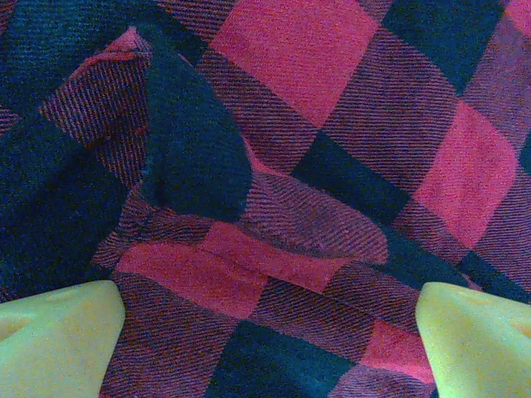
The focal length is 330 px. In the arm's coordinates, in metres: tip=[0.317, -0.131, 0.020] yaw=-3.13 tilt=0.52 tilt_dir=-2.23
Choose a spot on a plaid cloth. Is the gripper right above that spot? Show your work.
Plaid cloth: pixel (315, 166)
Spot straight below the gripper: (263, 293)
Error right in the picture ~ 0.017 m
Error up in the picture ~ 0.039 m
Picture right, in the arm's axes = (cos(yaw), sin(yaw)) = (cos(-3.13), sin(-3.13)) = (-1.000, -0.012)
Picture up, in the arm's axes = (-sin(yaw), cos(yaw)) = (0.012, -1.000)
Move = error right * picture right + error up * picture up = 0.017 * (-1.000, -0.012) + 0.039 * (0.012, -1.000) = (-0.017, -0.039) m
Target = tip + move = (0.317, -0.131) + (-0.017, -0.039) = (0.300, -0.170) m
Length of the move = sqrt((-0.017)**2 + (-0.039)**2) = 0.043 m
Lined up (within 0.02 m)? 0.043 >= 0.02, so no
